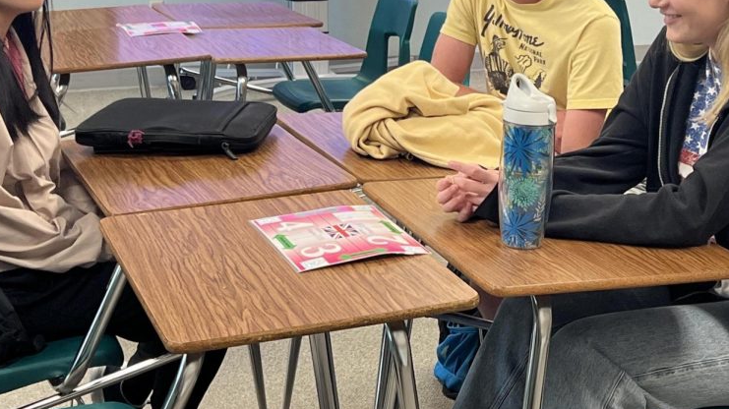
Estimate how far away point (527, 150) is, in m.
1.626
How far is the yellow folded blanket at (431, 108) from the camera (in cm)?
216.6
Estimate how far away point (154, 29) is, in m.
3.812
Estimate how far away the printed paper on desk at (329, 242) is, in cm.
169.3
